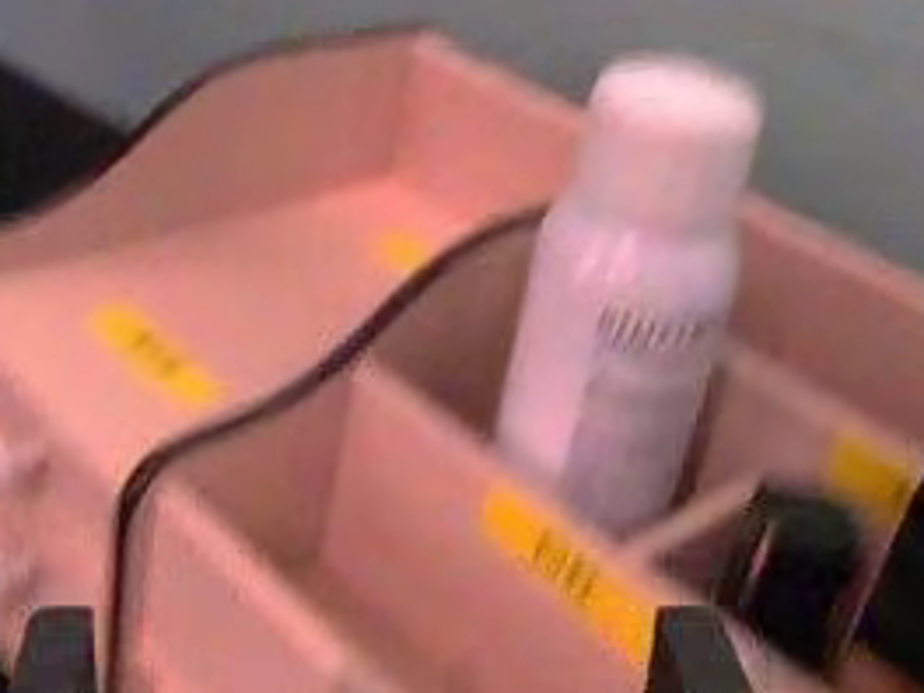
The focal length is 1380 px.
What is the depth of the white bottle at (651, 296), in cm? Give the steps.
Physical size ~ 4.2 cm
Endpoints: (529, 268), (726, 314)
Size in the image = sqrt((726 - 529)**2 + (314 - 268)**2) = 202 px
Depth = focal length * physical size / size in the image = 1380 * 4.2 / 202 = 28.7 cm
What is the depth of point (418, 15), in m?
0.55
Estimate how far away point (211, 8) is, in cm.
63.9
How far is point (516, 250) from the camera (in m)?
0.36
